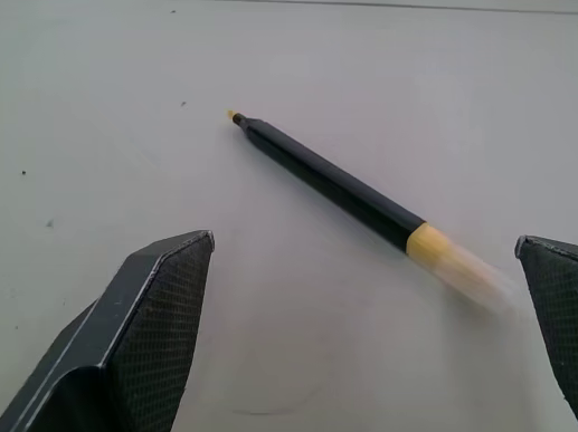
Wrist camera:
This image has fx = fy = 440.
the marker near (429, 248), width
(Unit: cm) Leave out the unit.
1.1

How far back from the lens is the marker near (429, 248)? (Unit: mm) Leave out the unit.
138

